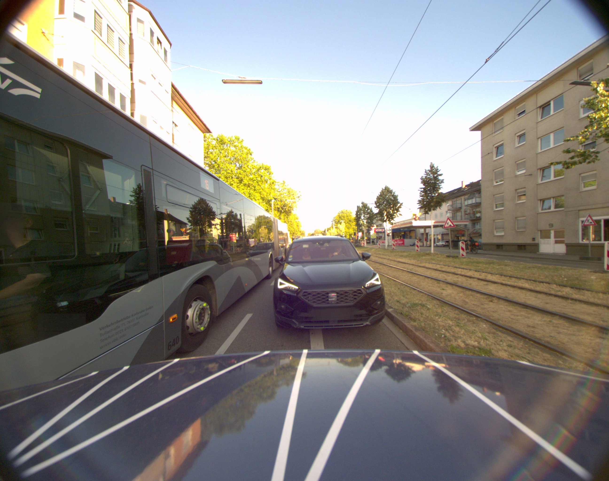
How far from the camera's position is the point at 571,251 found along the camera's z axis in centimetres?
1658

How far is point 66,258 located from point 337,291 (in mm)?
2810

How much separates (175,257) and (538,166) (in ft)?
92.5

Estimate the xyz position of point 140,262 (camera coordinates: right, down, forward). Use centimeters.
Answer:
(-163, 19, 211)

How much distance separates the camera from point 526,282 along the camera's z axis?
767 cm

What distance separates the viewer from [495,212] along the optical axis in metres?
23.1

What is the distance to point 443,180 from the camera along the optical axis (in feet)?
54.3

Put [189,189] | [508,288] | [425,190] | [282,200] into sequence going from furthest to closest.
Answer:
[282,200]
[425,190]
[508,288]
[189,189]

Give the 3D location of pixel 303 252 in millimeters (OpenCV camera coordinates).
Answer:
(-45, 208, 4629)

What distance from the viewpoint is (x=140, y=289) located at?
2.07 meters

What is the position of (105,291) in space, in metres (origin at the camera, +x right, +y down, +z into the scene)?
(-1.66, 0.40, 1.78)

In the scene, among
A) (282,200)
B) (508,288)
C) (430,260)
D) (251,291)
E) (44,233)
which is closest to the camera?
(44,233)

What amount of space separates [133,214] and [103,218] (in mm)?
267

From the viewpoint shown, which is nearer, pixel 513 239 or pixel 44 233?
pixel 44 233

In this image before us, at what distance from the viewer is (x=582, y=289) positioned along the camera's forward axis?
20.9 feet

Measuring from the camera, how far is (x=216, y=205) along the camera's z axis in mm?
3994

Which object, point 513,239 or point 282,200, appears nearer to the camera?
point 513,239

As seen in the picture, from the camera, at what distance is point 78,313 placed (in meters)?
1.80

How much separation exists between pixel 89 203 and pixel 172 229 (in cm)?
542

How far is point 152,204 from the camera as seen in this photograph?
2.32 meters

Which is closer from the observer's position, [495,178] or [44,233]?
[44,233]

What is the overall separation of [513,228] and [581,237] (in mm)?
5126

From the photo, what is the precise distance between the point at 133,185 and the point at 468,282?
31.6 feet
